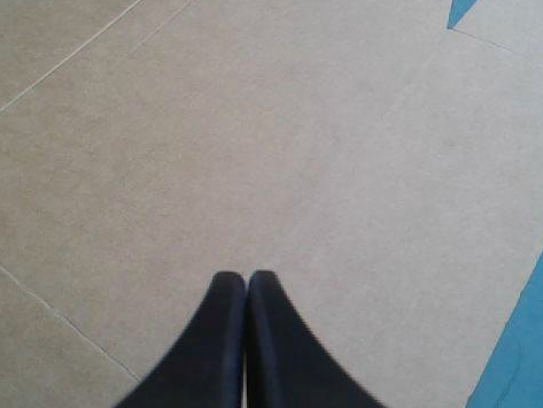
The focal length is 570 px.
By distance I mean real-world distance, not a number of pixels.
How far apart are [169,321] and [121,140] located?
0.11m

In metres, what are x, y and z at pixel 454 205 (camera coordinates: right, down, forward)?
(0.092, 0.000, 0.297)

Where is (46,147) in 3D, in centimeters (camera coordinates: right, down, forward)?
(-12.3, -3.1, 30.3)

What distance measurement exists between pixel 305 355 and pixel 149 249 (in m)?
0.20

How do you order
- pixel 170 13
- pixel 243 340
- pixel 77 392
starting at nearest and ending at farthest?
pixel 243 340, pixel 77 392, pixel 170 13

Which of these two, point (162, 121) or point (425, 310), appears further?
point (162, 121)

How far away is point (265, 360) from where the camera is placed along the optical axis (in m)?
0.09

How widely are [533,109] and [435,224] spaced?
0.328 feet

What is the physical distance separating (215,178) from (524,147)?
0.551 feet

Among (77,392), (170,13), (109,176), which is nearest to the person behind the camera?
(77,392)

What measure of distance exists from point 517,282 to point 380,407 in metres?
0.23

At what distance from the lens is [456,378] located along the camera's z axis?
0.834ft

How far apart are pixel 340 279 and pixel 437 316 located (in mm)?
45

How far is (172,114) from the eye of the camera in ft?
1.05

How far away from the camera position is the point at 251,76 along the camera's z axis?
13.24 inches

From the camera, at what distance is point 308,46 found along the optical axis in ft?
1.15

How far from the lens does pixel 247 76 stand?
0.34 metres

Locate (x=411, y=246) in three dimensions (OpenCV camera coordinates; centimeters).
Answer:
(6.8, 2.0, 28.4)

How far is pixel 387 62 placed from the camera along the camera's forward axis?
0.35 metres

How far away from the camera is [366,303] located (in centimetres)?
26.9

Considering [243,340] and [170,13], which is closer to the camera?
[243,340]

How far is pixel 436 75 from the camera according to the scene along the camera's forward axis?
0.34 meters
